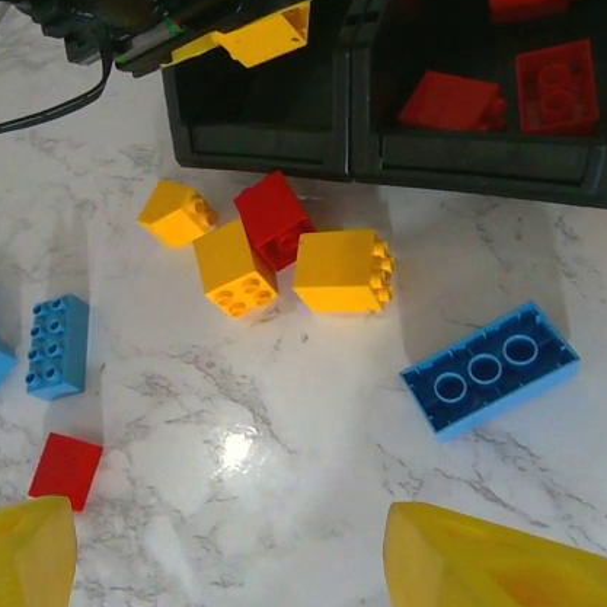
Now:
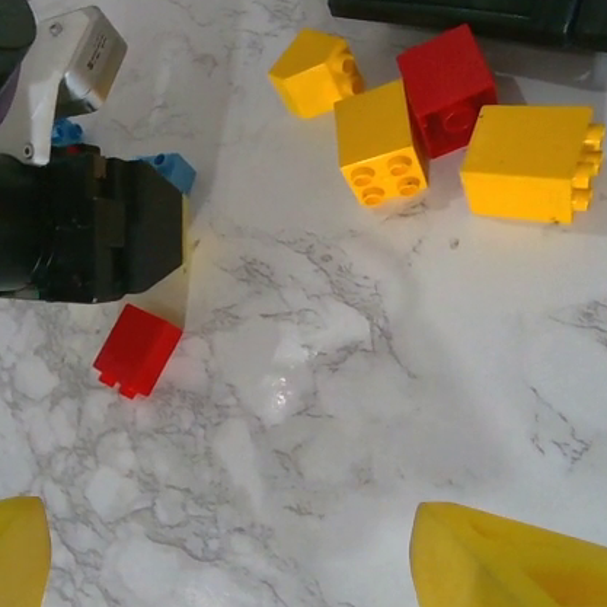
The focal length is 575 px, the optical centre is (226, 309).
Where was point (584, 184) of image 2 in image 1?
[379, 285]
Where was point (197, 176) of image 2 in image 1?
[92, 310]
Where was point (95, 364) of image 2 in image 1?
[30, 492]
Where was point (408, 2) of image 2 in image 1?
[235, 155]
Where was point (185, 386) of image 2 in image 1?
[113, 495]
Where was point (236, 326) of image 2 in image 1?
[147, 435]
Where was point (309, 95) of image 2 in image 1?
[174, 231]
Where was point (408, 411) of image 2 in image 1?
[292, 481]
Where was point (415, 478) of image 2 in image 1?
[307, 535]
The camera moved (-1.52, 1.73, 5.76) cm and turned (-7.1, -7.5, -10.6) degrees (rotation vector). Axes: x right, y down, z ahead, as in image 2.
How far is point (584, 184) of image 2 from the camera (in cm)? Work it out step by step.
Same point in image 1: (379, 285)
Lens distortion: small
With the camera's turn undone = (379, 285) rotated by (7.1, 7.5, 10.6) degrees = (473, 248)
Shift in x = 473 - 584 = -111 px
Pixels from centre = 473 - 226 = 247 px
Depth = (focal length * move right - pixels from centre * move ahead) / shift = (575 * (-1.52) - 247 * 5.76) / (-111) = (-874 - 1422.72) / (-111) = -2296.72 / (-111) = 20.7 cm
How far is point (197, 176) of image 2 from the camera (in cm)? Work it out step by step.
Same point in image 1: (92, 310)
Lens distortion: small
With the camera's turn undone = (92, 310) rotated by (7.1, 7.5, 10.6) degrees = (177, 222)
Shift in y = 222 - 176 = 46 px
Pixels from centre = 222 - 309 = -87 px
Depth = (focal length * move down - pixels from centre * move ahead) / shift = (575 * 1.73 - (-87) * 5.76) / 46 = (994.75 - (-501.12)) / 46 = 1495.87 / 46 = 32.5 cm
